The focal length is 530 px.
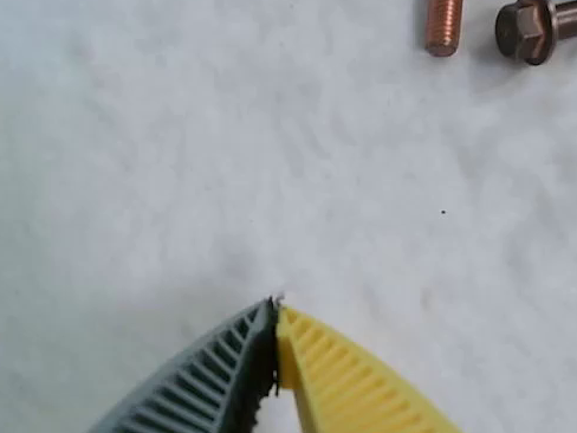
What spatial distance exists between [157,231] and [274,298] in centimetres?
4.0

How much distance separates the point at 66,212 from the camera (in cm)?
16.0

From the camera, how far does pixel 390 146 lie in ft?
0.51

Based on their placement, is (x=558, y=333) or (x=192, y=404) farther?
(x=558, y=333)

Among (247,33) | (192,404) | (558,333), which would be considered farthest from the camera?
(247,33)

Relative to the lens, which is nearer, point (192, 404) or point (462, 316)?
point (192, 404)

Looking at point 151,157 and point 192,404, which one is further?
point 151,157

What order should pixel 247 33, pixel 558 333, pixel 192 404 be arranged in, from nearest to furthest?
pixel 192 404
pixel 558 333
pixel 247 33

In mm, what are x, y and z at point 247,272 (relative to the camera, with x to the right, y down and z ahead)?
(-11, 16, 151)

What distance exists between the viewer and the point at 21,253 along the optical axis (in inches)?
6.26

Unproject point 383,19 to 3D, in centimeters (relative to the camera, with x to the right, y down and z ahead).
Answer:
(3.0, -6.1, 16.5)

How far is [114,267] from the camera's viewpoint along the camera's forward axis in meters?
0.15

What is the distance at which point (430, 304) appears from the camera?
0.14 metres

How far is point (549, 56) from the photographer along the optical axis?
5.85 inches

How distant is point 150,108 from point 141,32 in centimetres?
2.7

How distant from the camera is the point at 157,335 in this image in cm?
14.9

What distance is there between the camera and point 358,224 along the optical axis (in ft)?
0.49

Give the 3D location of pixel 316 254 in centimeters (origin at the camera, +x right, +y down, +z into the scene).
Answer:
(0.8, 1.1, 15.0)

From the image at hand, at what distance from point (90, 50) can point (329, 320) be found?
0.11m

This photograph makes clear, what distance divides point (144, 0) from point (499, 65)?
0.374 feet

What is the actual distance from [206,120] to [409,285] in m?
0.08

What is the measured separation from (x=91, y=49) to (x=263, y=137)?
64 mm

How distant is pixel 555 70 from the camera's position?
0.512 feet
